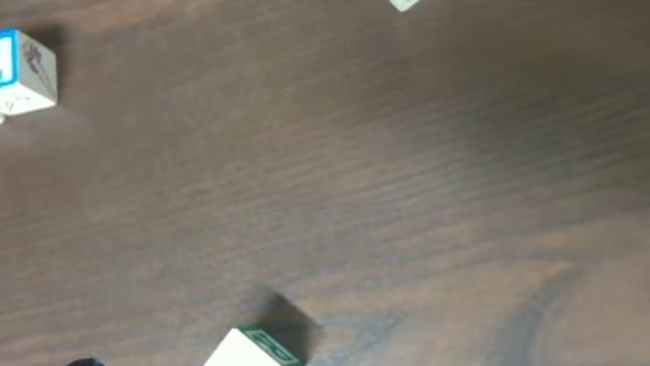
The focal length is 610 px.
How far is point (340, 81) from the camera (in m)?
0.298
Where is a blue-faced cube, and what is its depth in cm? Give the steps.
Location: (6, 77)
Endpoints: (9, 30), (9, 114)
Span in pixels = 114 - 30 = 84 px
Physical span ≈ 4.3 cm
Distance from the camera = focal length × physical span / span in pixels = 610 × 4.3 / 84 = 31.2 cm
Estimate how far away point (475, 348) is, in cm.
26.5
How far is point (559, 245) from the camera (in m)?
0.269
